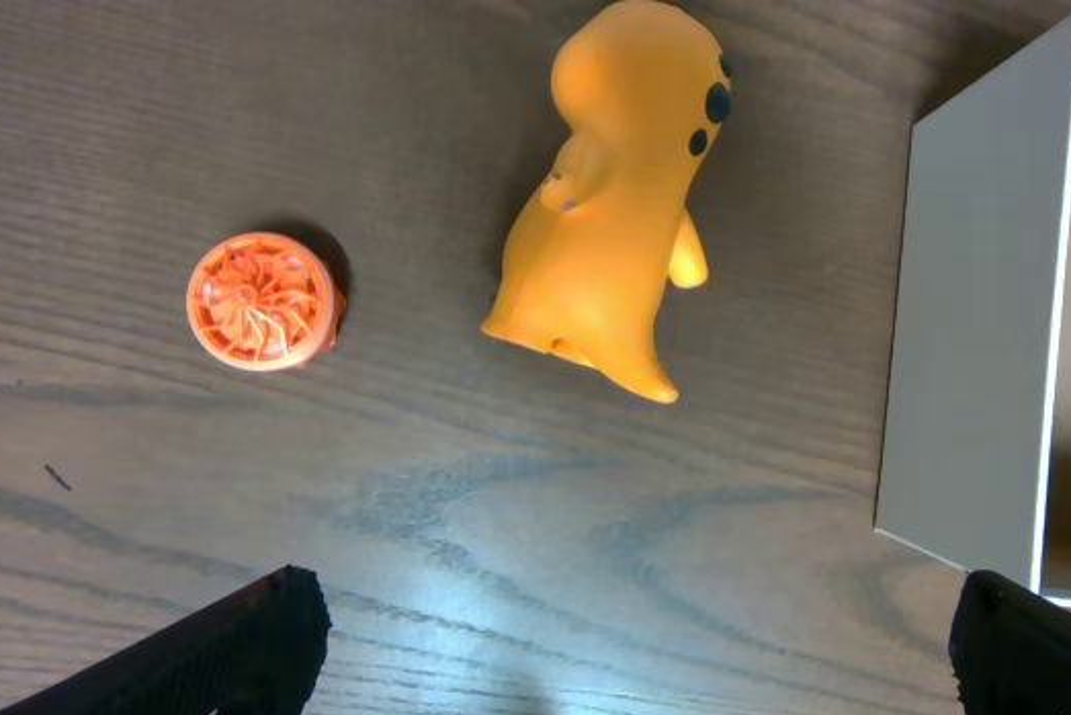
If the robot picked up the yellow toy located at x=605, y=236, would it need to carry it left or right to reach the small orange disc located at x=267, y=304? left
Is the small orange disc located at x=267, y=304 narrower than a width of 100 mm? yep
